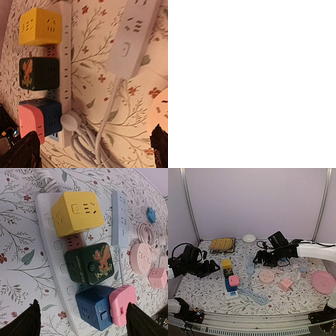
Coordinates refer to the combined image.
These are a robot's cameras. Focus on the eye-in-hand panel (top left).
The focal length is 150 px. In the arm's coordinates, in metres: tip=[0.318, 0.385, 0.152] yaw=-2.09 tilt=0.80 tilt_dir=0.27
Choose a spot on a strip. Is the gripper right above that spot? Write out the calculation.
Strip: at (65, 66)
Spot straight below the gripper: (147, 106)
Offset right in the picture ≈ -0.157 m
Offset up in the picture ≈ 0.060 m
Picture right, in the arm's axes = (cos(yaw), sin(yaw)) = (cos(-2.09), sin(-2.09)) = (-0.496, -0.868)
Picture up, in the arm's axes = (-sin(yaw), cos(yaw)) = (0.868, -0.496)
Move = offset right · picture right + offset up · picture up = -0.157 · (-0.496, -0.868) + 0.060 · (0.868, -0.496) = (0.130, 0.107) m
New position = tip + move = (0.318, 0.385) + (0.130, 0.107) = (0.448, 0.492) m
Length of the move = √(0.130² + 0.107²) = 0.168 m
Lined up (within 0.02 m)? 0.168 ≥ 0.02, so no
